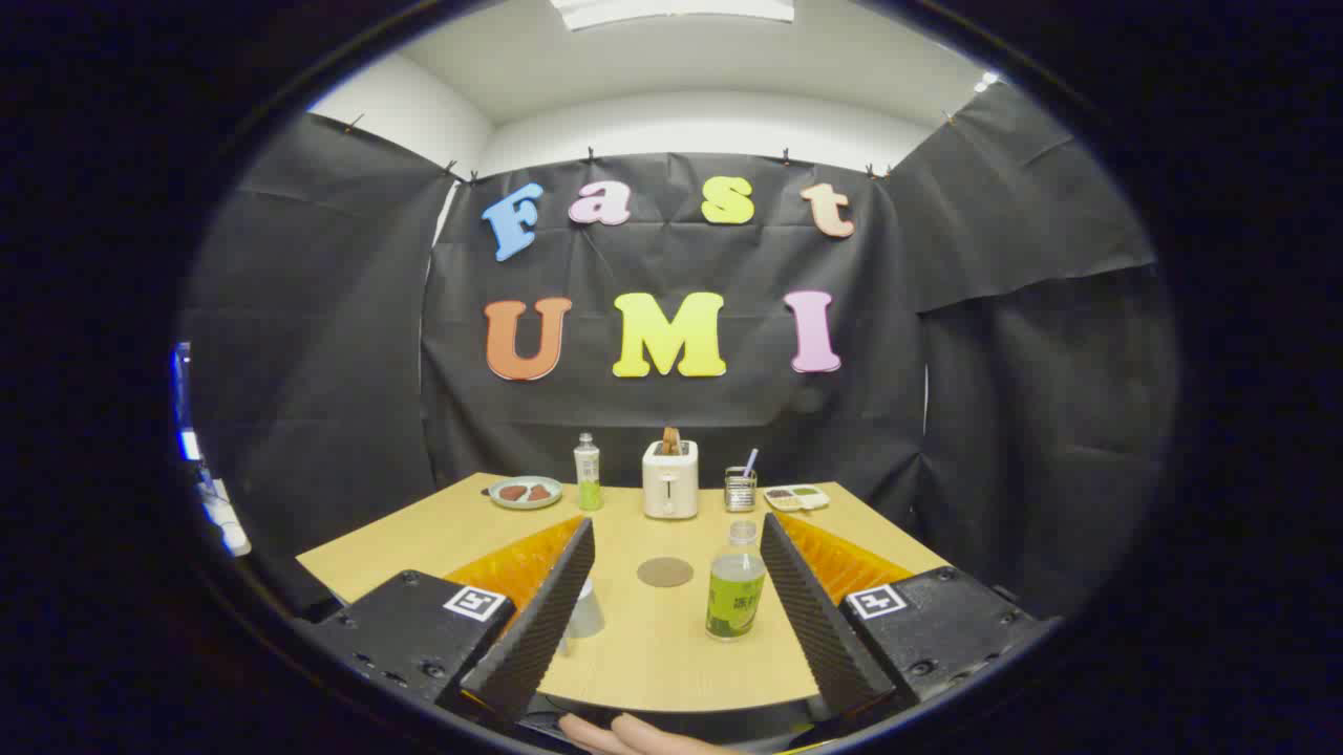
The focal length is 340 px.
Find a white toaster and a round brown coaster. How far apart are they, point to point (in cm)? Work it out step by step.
White toaster: pixel (670, 477), depth ≈ 69.3 cm
Round brown coaster: pixel (665, 572), depth ≈ 46.9 cm
Offset across the image ≈ 12.4 cm
Depth offset = 69.3 - 46.9 = 22.4 cm
Straight-line distance = √(offset across the image² + depth offset²) = √(12.4² + 22.4²) = 25.6 cm
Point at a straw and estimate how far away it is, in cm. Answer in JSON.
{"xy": [751, 459], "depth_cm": 81.9}
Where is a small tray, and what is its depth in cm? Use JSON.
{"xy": [796, 497], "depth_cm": 76.5}
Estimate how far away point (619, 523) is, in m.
0.67
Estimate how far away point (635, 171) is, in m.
1.02
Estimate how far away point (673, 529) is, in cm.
64.8
